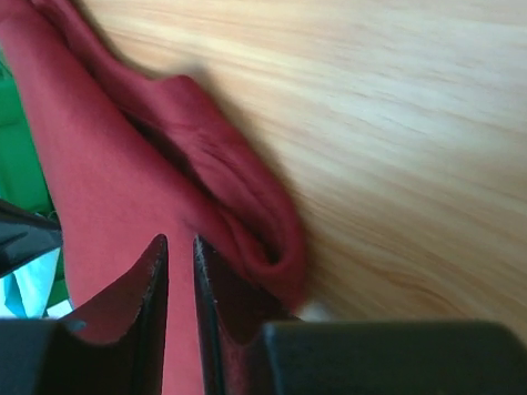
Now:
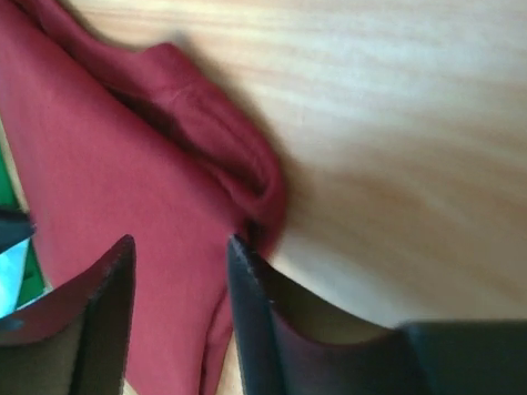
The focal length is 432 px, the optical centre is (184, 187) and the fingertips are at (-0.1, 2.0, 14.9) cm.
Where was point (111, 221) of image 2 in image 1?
[124, 251]
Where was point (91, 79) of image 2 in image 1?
[108, 101]
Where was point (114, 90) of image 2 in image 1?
[130, 115]
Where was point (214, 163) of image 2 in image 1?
[230, 214]
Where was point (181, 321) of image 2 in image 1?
[187, 373]
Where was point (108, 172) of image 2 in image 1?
[121, 202]
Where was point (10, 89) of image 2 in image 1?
[32, 107]
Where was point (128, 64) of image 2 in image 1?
[144, 92]
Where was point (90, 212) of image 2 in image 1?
[104, 239]
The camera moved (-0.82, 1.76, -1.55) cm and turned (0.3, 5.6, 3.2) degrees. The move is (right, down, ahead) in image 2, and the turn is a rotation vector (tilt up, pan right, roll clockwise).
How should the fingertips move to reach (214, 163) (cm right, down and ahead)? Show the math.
Match in image 1: (230, 214)
Lens distortion: small
Corrected for the turn = (230, 214) rotated by (-0.3, -5.6, -3.2) degrees = (189, 215)
Parallax in y = 215 − 163 = 52 px
Pixels from centre = 215 − 187 = 28 px
Depth = (focal length × move down − pixels from centre × move ahead) ÷ parallax = (432 × 1.76 − 28 × (-1.55)) ÷ 52 = (760.32 − (-43.4)) ÷ 52 = 803.72 ÷ 52 = 15.5 cm
Right of the camera = (x − centre x) × depth ÷ focal length = (214 − 184) × 15.5 ÷ 432 = 1.1 cm
Down from the camera = (y − centre y) × depth ÷ focal length = (163 − 187) × 15.5 ÷ 432 = -0.9 cm
Offset = (right, down, depth) − fingertips = (1.1, -0.9, 15.5) − (-0.1, 2.0, 14.9) = (1.2, -2.9, 0.6) cm
Between the fingers? no
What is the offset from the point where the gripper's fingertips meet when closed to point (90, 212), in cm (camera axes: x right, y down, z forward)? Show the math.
Match in image 1: (104, 239)
Lens distortion: small
Corrected for the turn = (104, 239) rotated by (-0.3, -5.6, -3.2) degrees = (63, 248)
Parallax in y = 248 − 212 = 36 px
Pixels from centre = 248 − 187 = 61 px
Depth = (focal length × move down − pixels from centre × move ahead) ÷ parallax = (432 × 1.76 − 61 × (-1.55)) ÷ 36 = (760.32 − (-94.55)) ÷ 36 = 854.87 ÷ 36 = 23.7 cm
Right of the camera = (x − centre x) × depth ÷ focal length = (90 − 184) × 23.7 ÷ 432 = -5.2 cm
Down from the camera = (y − centre y) × depth ÷ focal length = (212 − 187) × 23.7 ÷ 432 = 1.4 cm
Offset = (right, down, depth) − fingertips = (-5.2, 1.4, 23.7) − (-0.1, 2.0, 14.9) = (-5.1, -0.6, 8.8) cm
Between the fingers? no
